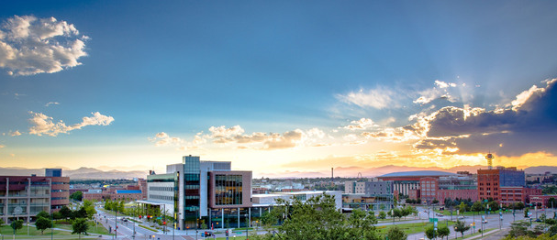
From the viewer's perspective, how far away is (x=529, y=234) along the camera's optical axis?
2578 inches

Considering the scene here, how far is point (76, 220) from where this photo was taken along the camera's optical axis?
77309mm

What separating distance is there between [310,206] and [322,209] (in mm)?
1222

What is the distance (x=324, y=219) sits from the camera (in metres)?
37.0

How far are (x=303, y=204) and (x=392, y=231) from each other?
985 inches

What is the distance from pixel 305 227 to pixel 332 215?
2.80 metres

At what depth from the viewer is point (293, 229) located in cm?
3652

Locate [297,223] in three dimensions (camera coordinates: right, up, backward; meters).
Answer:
(1.68, -9.00, -36.37)

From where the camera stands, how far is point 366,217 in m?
39.1

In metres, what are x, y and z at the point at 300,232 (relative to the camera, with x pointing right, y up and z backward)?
(1.98, -10.12, -37.55)

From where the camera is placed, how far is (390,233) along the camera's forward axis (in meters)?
58.5

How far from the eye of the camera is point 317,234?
35.4m

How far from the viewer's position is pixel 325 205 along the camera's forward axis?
36.9 metres

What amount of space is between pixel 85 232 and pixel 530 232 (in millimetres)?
78286

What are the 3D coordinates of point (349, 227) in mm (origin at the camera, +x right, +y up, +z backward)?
(6383, -9790, -37848)

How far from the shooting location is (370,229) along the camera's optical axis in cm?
3781

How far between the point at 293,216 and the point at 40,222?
62.7 meters
